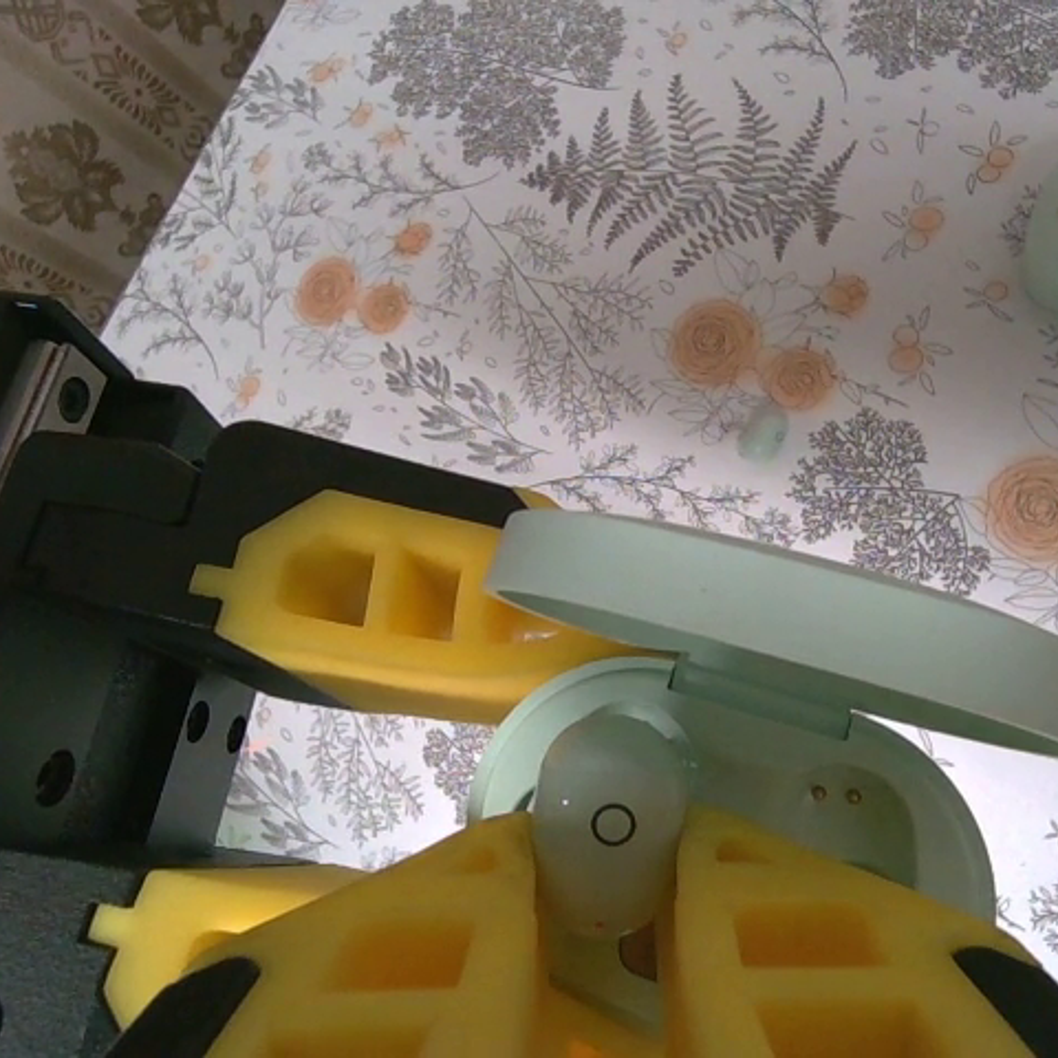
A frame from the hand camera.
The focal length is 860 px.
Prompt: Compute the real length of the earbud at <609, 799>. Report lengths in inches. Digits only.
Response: 0.8

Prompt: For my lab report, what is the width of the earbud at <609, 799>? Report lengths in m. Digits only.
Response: 0.014

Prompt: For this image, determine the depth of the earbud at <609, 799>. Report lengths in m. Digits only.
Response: 0.081

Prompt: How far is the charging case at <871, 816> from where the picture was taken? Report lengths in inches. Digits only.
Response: 3.8

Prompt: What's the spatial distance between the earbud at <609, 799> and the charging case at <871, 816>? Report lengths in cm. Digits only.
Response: 3.4

